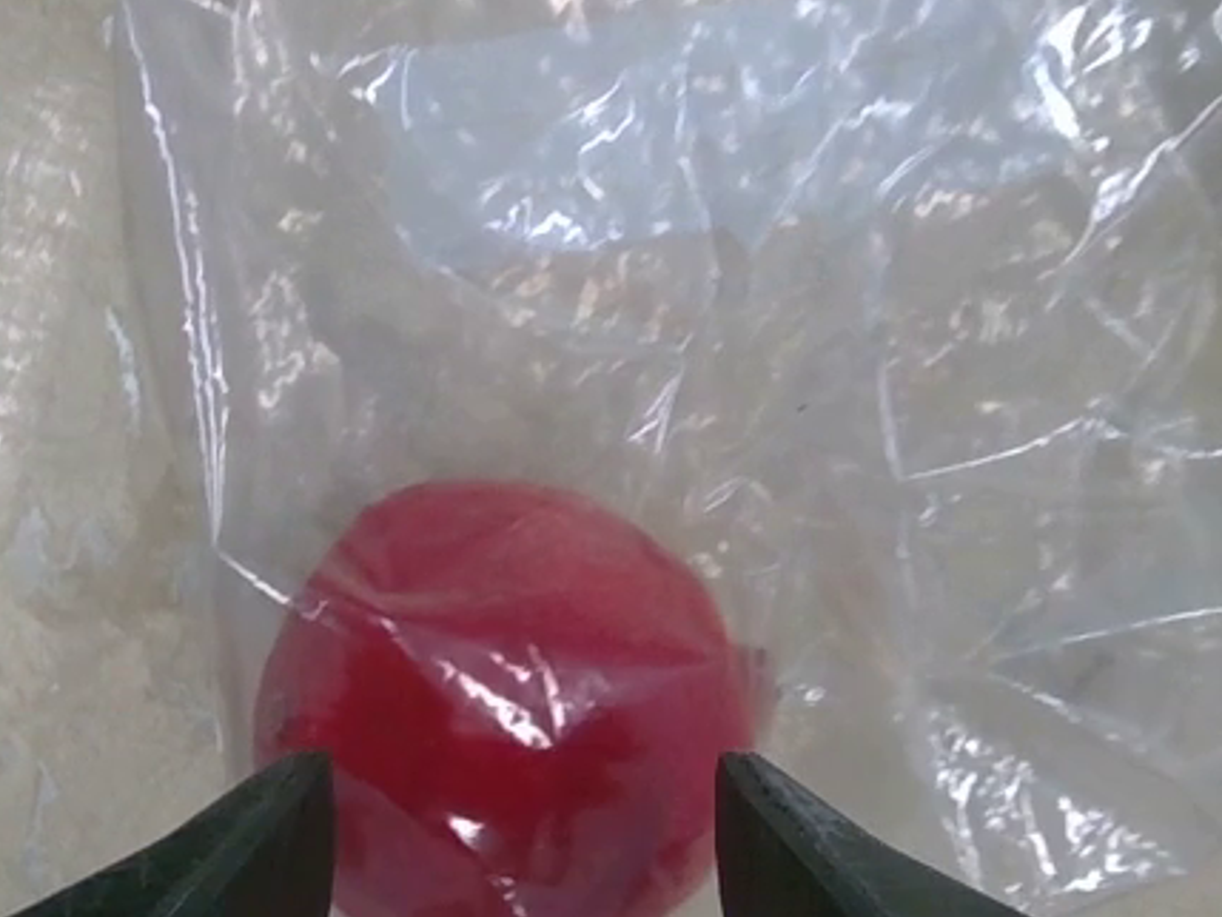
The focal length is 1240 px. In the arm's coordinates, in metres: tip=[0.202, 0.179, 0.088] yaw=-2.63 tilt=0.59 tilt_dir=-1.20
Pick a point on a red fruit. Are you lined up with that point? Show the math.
Red fruit: pixel (508, 679)
Going straight down, the gripper lands at: (516, 728)
Gap right in the image ≈ 0.000 m
Gap up in the image ≈ 0.006 m
Image right, in the arm's axes = (cos(yaw), sin(yaw)) = (cos(-2.63), sin(-2.63)) = (-0.872, -0.490)
Image up, in the arm's axes = (-sin(yaw), cos(yaw)) = (0.490, -0.872)
Move = gap right * image right + gap up * image up = 0.000 * (-0.872, -0.490) + 0.006 * (0.490, -0.872) = (0.003, -0.005) m
Goal = tip + move = (0.202, 0.179) + (0.003, -0.005) = (0.205, 0.174) m
Length of the move = sqrt(0.003^2 + (-0.005)^2) = 0.006 m
Lined up (within 0.02 m)? 0.006 < 0.02, so yes
